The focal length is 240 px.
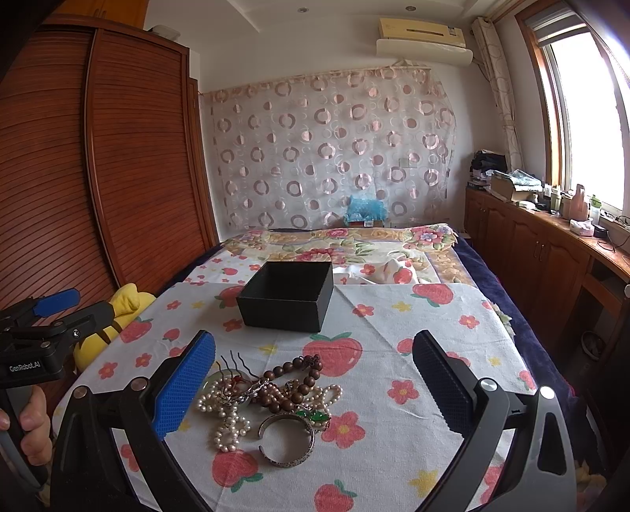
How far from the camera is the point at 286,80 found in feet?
5.602

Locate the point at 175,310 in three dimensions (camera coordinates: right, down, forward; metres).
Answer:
(-0.280, 0.091, 0.428)

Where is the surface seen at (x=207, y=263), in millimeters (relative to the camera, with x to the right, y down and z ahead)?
(-544, -13, 1157)

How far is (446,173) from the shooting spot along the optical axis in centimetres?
183.3

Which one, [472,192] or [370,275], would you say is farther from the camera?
[472,192]

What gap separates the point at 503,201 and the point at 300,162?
1719 mm

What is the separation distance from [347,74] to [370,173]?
95.9 centimetres

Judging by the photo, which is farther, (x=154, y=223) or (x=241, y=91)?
(x=241, y=91)

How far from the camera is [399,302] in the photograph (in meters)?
0.392

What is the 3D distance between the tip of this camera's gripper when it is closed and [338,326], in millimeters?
237

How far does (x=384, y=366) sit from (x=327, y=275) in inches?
6.69

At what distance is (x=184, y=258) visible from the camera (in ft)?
3.999

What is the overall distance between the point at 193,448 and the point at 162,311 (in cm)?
33.1

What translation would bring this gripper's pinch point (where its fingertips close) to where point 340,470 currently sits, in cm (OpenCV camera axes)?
(2.3, 15.2, 3.3)

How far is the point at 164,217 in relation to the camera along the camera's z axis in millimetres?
1051

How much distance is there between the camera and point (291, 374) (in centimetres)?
28.1

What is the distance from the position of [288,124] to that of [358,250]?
139.9 centimetres

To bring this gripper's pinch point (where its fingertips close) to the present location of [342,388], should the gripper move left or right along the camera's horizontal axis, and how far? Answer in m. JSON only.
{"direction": "right", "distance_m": 0.032}

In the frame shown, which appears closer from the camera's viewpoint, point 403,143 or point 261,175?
point 403,143

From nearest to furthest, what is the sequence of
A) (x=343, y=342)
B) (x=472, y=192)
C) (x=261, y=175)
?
(x=343, y=342), (x=472, y=192), (x=261, y=175)

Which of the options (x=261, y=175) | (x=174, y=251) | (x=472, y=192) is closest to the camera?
(x=174, y=251)

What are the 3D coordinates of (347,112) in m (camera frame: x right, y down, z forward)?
(0.287, -1.324, 1.787)

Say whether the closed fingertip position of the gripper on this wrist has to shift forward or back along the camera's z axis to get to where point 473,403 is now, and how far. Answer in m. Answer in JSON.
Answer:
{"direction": "back", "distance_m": 0.075}

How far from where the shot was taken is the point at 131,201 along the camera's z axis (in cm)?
81.2

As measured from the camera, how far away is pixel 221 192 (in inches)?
89.02

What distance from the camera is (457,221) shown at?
2.015m

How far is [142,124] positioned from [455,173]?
7.743ft
